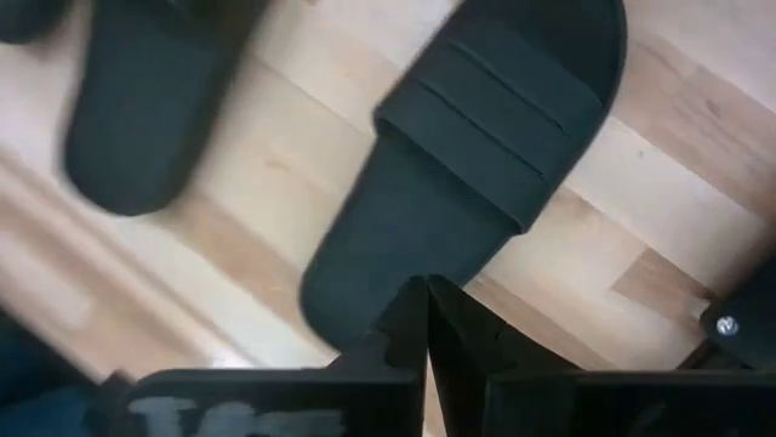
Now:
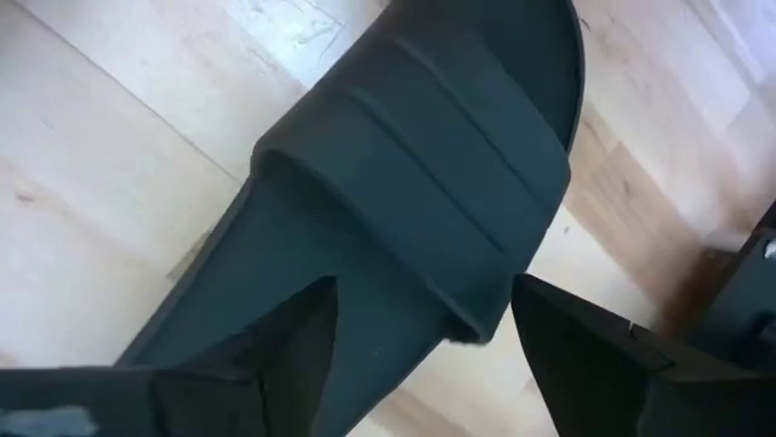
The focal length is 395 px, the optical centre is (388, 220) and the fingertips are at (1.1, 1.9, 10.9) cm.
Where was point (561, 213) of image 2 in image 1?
[634, 140]
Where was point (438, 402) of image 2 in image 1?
[529, 294]
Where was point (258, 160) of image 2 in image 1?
[376, 122]
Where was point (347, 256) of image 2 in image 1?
[435, 185]
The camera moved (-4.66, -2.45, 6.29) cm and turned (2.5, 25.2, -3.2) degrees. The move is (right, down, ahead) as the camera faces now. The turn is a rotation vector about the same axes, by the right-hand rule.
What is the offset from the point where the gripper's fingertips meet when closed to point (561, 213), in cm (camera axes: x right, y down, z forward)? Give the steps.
Same point in image 1: (634, 140)
Lens distortion: small
Without the rotation = (634, 140) rotated by (-2.5, -25.2, 3.2) degrees = (437, 176)
Parallax in x = 437 - 561 = -124 px
Pixels from centre = 437 - 388 = 49 px
Depth = (focal length * move right - pixels from centre * move ahead) / parallax = (395 * (-4.66) - 49 * 6.29) / (-124) = (-1840.7 - 308.21) / (-124) = -2148.91 / (-124) = 17.3 cm
Right of the camera = (x - centre x) * depth / focal length = (561 - 388) * 17.3 / 395 = 7.6 cm
Down from the camera = (y - centre y) * depth / focal length = (213 - 220) * 17.3 / 395 = -0.3 cm
Offset = (right, down, depth) - fingertips = (7.6, -0.3, 17.3) - (1.1, 1.9, 10.9) = (6.5, -2.2, 6.4) cm
Would closing now pinch that exact spot? no
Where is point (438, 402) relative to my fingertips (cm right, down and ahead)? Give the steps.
Same point in image 1: (529, 294)
Lens distortion: small
Without the rotation = (529, 294) rotated by (-2.5, -25.2, 3.2) degrees = (345, 311)
Parallax in x = 345 - 438 = -93 px
Pixels from centre = 345 - 388 = -43 px
Depth = (focal length * move right - pixels from centre * move ahead) / parallax = (395 * (-4.66) - (-43) * 6.29) / (-93) = (-1840.7 - (-270.47)) / (-93) = -1570.23 / (-93) = 16.9 cm
Right of the camera = (x - centre x) * depth / focal length = (438 - 388) * 16.9 / 395 = 2.1 cm
Down from the camera = (y - centre y) * depth / focal length = (402 - 220) * 16.9 / 395 = 7.8 cm
Offset = (right, down, depth) - fingertips = (2.1, 7.8, 16.9) - (1.1, 1.9, 10.9) = (1.0, 5.9, 6.0) cm
Would closing now pinch that exact spot? no
